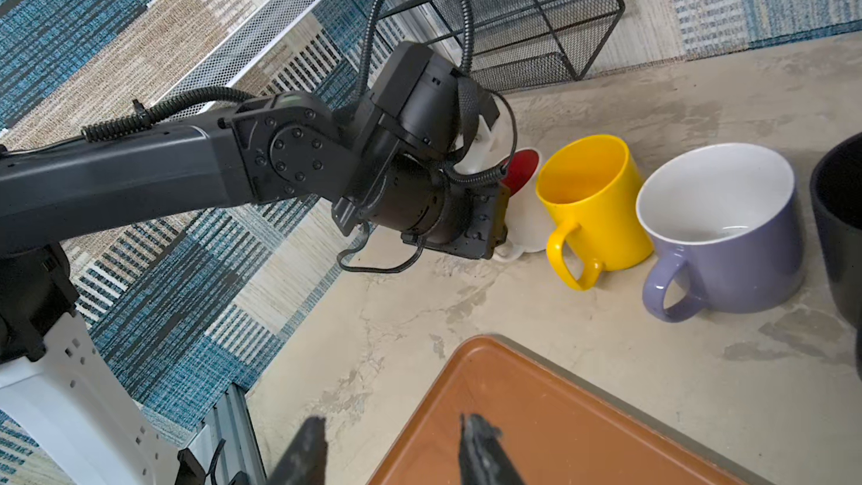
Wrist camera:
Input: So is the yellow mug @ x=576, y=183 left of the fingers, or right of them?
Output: Right
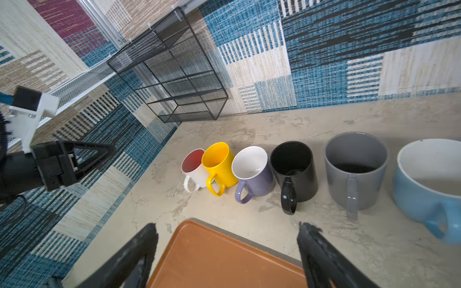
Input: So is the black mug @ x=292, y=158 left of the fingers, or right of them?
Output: Right
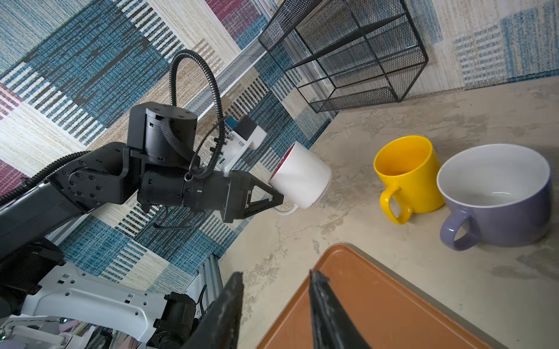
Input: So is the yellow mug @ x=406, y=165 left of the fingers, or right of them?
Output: Right
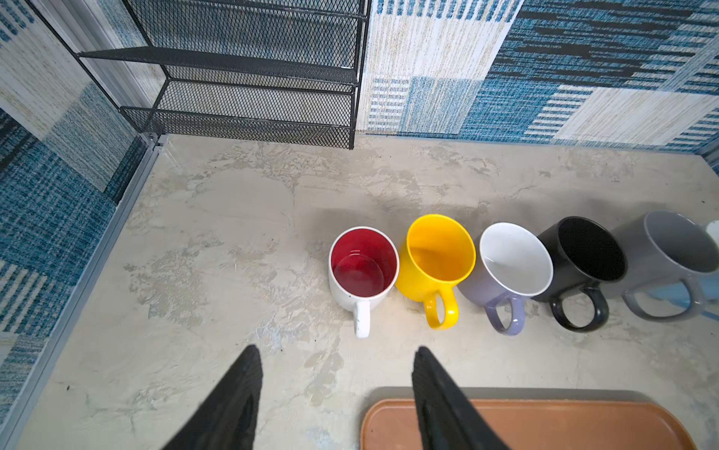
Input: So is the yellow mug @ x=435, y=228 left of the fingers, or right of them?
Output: Right
